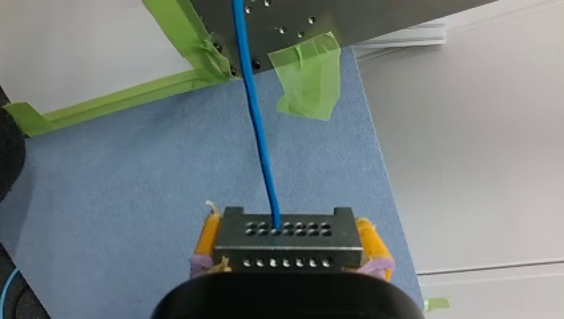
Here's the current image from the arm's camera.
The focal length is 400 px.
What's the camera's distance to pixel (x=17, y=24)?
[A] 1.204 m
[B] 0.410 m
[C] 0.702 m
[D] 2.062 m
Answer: B
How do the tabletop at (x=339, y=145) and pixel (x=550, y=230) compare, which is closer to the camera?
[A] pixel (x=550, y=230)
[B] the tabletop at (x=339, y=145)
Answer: B
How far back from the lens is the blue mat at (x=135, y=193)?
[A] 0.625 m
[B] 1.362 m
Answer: A
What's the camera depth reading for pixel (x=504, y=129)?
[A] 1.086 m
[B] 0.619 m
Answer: B
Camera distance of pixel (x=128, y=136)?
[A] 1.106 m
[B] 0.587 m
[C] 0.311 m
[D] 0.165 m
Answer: B
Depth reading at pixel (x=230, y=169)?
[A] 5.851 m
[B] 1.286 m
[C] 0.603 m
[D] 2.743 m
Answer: C
